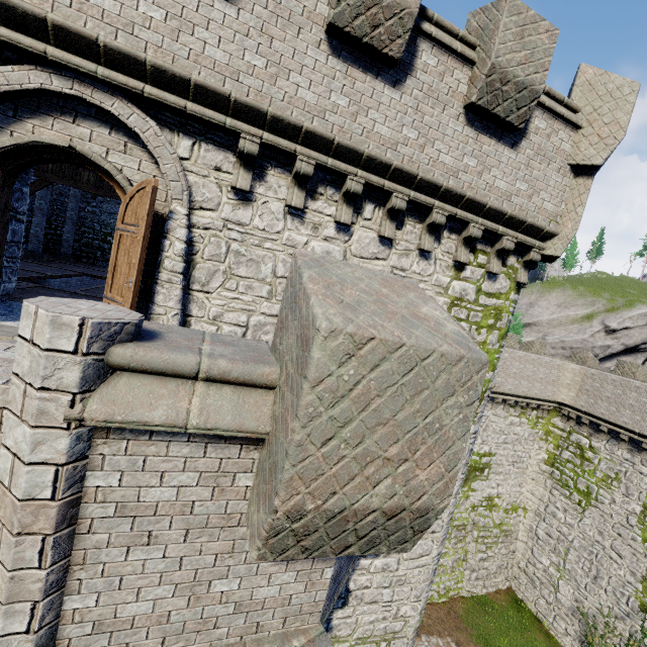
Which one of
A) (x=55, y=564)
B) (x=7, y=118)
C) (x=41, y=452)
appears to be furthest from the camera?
(x=7, y=118)

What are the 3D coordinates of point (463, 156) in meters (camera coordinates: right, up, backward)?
(2.88, 3.44, -6.64)

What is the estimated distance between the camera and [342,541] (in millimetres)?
2395

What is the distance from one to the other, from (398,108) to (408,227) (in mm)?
2204

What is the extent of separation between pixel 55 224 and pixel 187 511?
2395 centimetres

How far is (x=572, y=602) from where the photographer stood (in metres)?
18.8

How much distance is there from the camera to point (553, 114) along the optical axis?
716 centimetres

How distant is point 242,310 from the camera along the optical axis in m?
6.15

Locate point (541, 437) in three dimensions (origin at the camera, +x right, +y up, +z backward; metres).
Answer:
(14.58, -7.61, -21.66)

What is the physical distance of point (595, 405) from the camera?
756 inches

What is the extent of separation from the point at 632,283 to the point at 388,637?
73.3 m

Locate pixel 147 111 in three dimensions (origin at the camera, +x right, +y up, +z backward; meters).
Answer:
(-2.82, 3.38, -5.17)

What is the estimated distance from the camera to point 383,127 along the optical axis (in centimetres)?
602

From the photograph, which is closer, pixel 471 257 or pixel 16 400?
pixel 16 400

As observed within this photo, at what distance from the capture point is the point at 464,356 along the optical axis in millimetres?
2262

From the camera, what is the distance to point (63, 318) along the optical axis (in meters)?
1.94

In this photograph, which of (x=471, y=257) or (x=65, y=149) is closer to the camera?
(x=65, y=149)

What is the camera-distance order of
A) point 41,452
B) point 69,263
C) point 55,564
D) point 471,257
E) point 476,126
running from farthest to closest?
point 69,263 → point 471,257 → point 476,126 → point 55,564 → point 41,452

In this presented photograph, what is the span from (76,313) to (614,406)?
2483 centimetres

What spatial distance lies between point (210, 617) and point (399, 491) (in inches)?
79.9

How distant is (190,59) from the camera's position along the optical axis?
16.1ft

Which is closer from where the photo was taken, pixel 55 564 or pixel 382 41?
pixel 55 564

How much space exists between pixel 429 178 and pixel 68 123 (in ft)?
20.3
